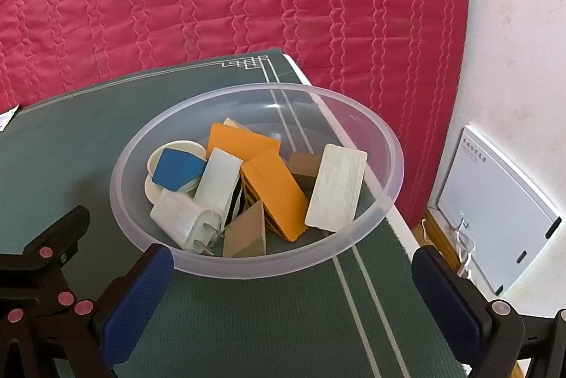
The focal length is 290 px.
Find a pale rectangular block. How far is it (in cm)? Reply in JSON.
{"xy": [335, 196], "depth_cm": 18.0}
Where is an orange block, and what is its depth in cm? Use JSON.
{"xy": [245, 144], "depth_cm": 21.7}
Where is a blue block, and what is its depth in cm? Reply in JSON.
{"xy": [178, 167], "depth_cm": 18.5}
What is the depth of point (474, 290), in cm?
7.0
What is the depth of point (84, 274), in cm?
15.4
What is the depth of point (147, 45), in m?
0.48
